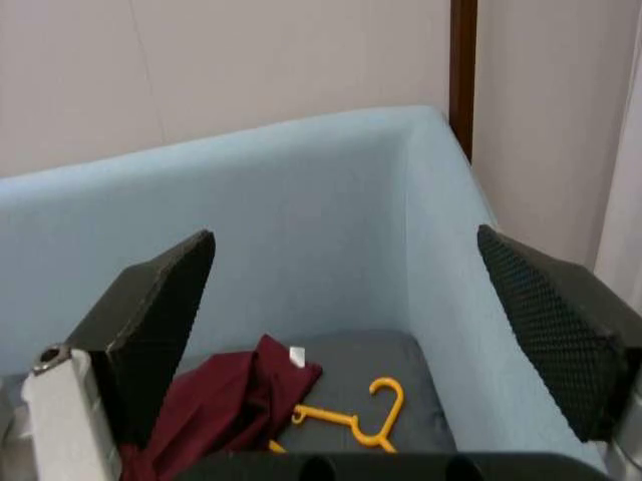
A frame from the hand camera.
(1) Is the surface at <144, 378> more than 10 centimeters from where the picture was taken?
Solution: No.
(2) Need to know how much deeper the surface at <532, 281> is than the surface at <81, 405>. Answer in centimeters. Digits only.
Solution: 2.8
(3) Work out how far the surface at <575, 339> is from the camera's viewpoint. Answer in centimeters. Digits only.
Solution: 7.9
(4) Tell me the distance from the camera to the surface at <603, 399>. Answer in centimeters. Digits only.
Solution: 7.2
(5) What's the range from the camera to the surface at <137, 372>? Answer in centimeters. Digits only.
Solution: 8.0
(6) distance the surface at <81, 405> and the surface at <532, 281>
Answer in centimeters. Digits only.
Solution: 11.5
